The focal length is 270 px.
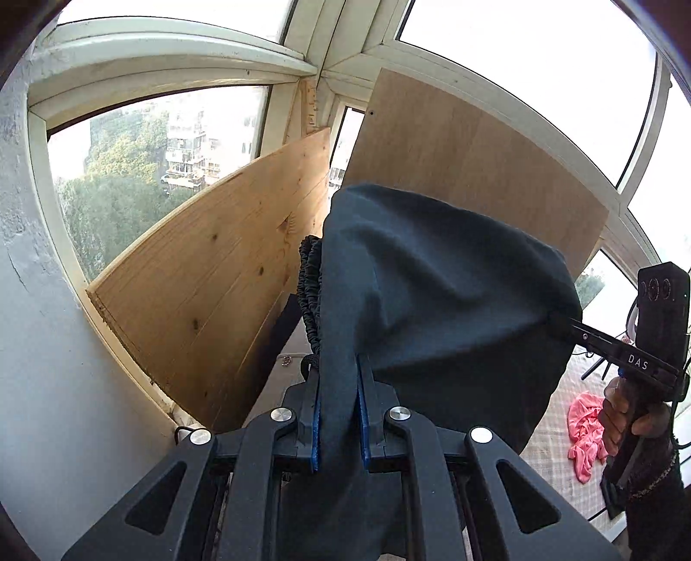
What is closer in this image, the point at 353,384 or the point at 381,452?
the point at 381,452

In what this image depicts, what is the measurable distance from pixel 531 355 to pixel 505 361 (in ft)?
0.090

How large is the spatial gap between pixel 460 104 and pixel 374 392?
0.416 metres

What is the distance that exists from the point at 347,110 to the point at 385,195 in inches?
13.89

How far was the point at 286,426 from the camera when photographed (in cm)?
7.1

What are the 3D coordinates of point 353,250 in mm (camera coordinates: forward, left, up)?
(131, -5, 20)

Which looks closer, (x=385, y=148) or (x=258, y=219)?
(x=258, y=219)

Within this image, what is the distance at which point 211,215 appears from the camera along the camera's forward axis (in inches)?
7.36

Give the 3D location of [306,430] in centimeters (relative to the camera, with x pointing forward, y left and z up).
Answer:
(7.2, 1.1, -4.2)

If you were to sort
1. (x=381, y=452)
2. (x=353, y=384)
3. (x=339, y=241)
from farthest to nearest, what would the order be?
(x=339, y=241) → (x=353, y=384) → (x=381, y=452)

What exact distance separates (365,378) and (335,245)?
64mm

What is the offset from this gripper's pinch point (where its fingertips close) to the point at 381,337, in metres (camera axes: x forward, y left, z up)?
(0.002, -0.020, 0.011)

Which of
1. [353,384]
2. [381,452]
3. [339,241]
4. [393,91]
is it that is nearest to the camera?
[381,452]

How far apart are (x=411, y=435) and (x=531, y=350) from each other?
14.5 cm

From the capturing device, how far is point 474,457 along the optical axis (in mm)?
55

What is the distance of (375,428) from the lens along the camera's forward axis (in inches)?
2.85

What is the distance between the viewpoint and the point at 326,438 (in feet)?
0.276

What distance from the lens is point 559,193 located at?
1.100 feet

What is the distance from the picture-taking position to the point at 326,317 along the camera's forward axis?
10.8 cm

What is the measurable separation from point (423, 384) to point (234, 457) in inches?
4.37

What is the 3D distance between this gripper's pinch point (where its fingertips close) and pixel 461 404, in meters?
0.087

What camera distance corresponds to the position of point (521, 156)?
0.323m

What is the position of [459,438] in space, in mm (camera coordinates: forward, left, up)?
(67, -36, -46)

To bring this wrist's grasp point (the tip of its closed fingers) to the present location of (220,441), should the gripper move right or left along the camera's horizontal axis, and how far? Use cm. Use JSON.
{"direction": "left", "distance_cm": 3.7}

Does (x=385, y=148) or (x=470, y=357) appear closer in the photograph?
(x=470, y=357)

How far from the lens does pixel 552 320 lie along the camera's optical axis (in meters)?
0.151

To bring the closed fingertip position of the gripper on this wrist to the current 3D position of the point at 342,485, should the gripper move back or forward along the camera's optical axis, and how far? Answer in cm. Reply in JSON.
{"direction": "back", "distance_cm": 4.7}
